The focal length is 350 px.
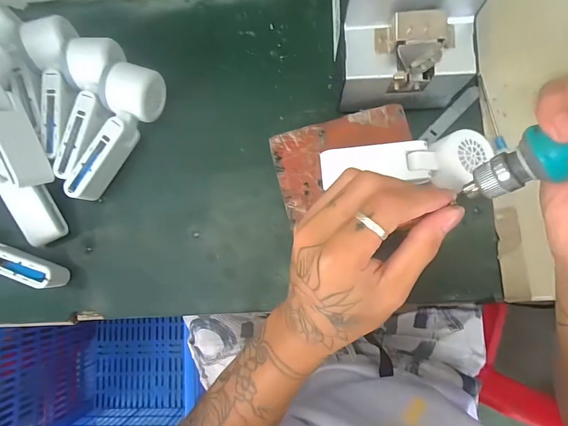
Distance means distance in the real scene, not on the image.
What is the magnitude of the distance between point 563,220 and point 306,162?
0.734 ft

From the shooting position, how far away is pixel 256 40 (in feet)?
1.440

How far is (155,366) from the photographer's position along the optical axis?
110.2cm

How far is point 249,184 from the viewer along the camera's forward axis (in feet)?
1.378

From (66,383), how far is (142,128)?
2.939 ft

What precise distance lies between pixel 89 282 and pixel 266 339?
0.241 meters

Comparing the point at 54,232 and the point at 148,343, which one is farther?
the point at 148,343

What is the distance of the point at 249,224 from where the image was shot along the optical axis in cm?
41.8

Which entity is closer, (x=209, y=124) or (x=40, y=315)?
(x=209, y=124)

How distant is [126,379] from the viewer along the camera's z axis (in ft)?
3.617

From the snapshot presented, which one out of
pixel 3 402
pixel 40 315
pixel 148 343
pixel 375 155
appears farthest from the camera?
pixel 148 343

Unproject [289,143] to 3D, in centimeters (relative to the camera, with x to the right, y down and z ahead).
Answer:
(0.5, -7.3, 37.6)

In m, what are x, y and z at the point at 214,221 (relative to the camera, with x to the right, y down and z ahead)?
(-0.083, 0.011, 0.416)

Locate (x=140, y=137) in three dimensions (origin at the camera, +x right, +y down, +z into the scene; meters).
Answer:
(-0.172, -0.090, 0.421)

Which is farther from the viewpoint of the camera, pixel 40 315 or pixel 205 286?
pixel 40 315

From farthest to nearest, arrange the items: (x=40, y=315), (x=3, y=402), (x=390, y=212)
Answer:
(x=3, y=402) → (x=40, y=315) → (x=390, y=212)

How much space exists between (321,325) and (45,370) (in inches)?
38.49

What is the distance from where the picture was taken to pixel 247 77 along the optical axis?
1.430 ft

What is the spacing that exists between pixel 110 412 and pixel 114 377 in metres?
0.111

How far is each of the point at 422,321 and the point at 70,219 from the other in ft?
1.666

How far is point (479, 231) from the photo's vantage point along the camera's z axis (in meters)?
0.394

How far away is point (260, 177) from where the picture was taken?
422 millimetres

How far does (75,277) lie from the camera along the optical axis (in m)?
0.401
